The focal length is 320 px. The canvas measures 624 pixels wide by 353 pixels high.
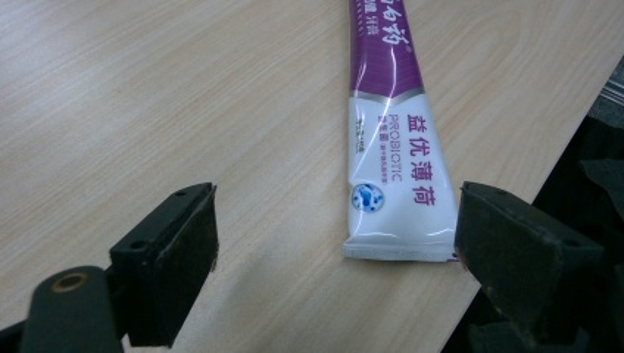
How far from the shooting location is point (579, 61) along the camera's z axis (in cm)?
17.8

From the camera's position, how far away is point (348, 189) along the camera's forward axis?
139 mm

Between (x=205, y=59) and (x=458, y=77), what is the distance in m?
0.14

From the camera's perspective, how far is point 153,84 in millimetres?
165

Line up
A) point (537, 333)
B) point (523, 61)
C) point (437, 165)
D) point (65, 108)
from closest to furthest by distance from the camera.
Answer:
point (537, 333) → point (437, 165) → point (65, 108) → point (523, 61)

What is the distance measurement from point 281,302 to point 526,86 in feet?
0.54

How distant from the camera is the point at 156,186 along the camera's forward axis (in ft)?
0.45

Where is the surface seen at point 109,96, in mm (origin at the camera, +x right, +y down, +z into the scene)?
(-103, -41, 161)

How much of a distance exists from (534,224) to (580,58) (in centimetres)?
17.2

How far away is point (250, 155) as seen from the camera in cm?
14.6

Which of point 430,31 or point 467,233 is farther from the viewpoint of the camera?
point 430,31

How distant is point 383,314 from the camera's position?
115 mm

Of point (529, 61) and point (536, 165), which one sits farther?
point (529, 61)

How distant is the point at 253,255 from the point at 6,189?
0.364 feet

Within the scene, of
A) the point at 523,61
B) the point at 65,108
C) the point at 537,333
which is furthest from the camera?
the point at 523,61

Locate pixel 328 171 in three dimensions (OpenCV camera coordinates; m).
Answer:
(0.007, -0.002, 0.142)

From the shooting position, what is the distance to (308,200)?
0.445 feet

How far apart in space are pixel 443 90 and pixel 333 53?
63mm

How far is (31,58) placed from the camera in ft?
0.56

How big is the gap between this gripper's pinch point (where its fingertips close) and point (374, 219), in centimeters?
2.1

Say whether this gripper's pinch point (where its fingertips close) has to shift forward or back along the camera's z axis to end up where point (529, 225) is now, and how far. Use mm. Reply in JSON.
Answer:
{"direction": "back", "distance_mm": 47}

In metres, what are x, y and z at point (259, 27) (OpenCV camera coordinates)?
(-0.031, -0.088, 0.188)

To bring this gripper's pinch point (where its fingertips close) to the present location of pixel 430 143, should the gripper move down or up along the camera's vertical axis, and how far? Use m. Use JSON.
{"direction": "up", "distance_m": 0.021}

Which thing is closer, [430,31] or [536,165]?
[536,165]

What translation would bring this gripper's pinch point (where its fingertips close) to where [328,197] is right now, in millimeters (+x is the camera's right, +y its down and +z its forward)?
(-2, 2, 23)

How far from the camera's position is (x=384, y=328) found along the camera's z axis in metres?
0.11

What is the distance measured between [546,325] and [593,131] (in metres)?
0.29
